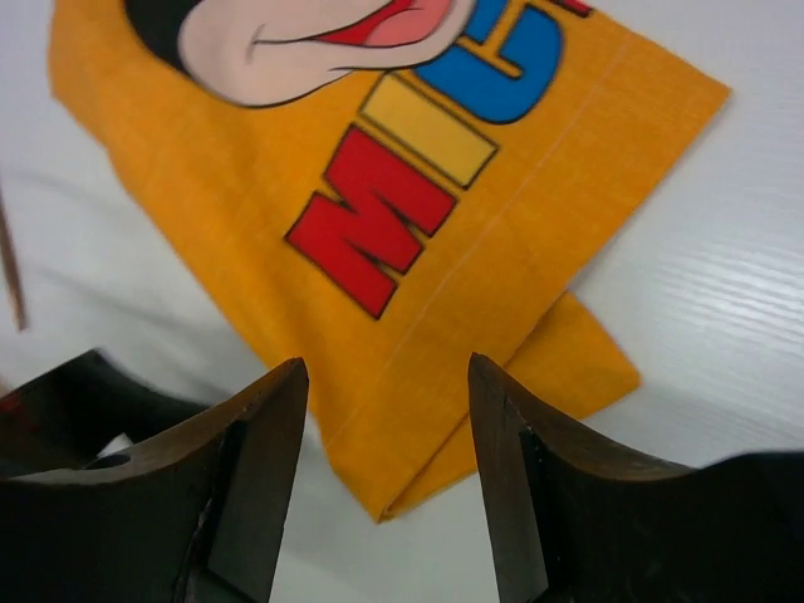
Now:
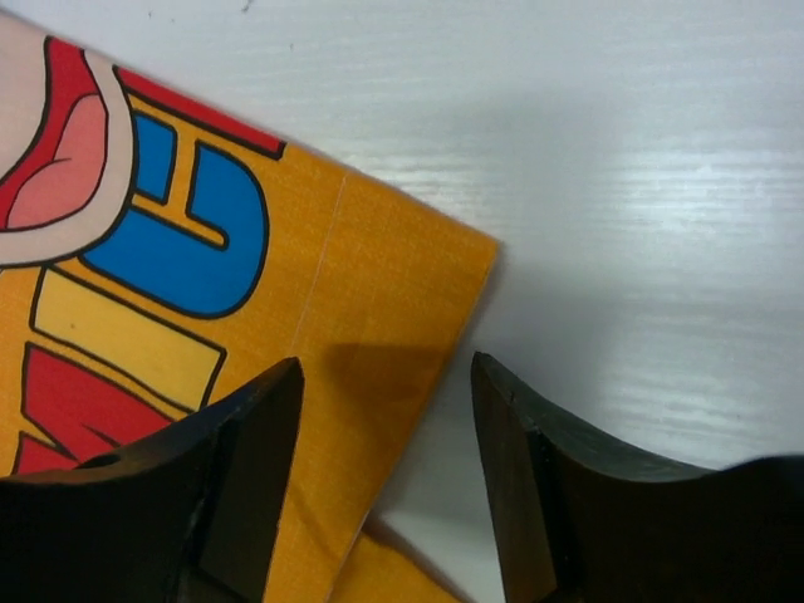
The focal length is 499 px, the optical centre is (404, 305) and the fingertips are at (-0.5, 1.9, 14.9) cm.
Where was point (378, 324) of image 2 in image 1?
[622, 139]
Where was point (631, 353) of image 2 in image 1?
out of view
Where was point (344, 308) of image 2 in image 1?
[600, 125]
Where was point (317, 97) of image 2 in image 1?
out of view
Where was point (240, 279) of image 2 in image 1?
[524, 100]
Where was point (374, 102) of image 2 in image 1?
out of view
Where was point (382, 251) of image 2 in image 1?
[643, 86]
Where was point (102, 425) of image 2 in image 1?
[386, 190]
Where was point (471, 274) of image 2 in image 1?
[707, 107]
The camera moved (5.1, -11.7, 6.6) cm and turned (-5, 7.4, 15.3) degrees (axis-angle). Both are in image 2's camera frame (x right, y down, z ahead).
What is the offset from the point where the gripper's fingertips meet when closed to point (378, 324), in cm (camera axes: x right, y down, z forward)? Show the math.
Match in image 1: (622, 139)
Lens distortion: small
Without the rotation = (622, 139) rotated by (5, -7.4, -15.3) degrees = (500, 54)
Shift in y = 54 − 324 = -270 px
Pixels from centre = 54 − 305 = -251 px
Depth = (focal length × move down − pixels from centre × move ahead) ÷ shift = (499 × (-11.7) − (-251) × 6.6) ÷ (-270) = (-5838.3 − (-1656.6)) ÷ (-270) = -4181.7 ÷ (-270) = 15.5 cm
Right of the camera = (x − centre x) × depth ÷ focal length = (378 − 404) × 15.5 ÷ 499 = -0.8 cm
Down from the camera = (y − centre y) × depth ÷ focal length = (324 − 305) × 15.5 ÷ 499 = 0.6 cm
Offset = (right, down, depth) − fingertips = (-0.8, 0.6, 15.5) − (-0.5, 1.9, 14.9) = (-0.3, -1.3, 0.6) cm
Between the fingers? maybe
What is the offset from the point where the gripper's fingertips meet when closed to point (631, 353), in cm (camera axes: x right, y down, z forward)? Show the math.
Match in image 1: out of view, so can't triangulate
Depth ≈ 13.3 cm
Right of the camera = (x − centre x) × depth ÷ focal length = (631 − 404) × 13.3 ÷ 499 = 6.1 cm
Down from the camera = (y − centre y) × depth ÷ focal length = (353 − 305) × 13.3 ÷ 499 = 1.3 cm
Offset = (right, down, depth) − fingertips = (6.1, 1.3, 13.3) − (-0.5, 1.9, 14.9) = (6.6, -0.6, -1.6) cm
Between the fingers? no
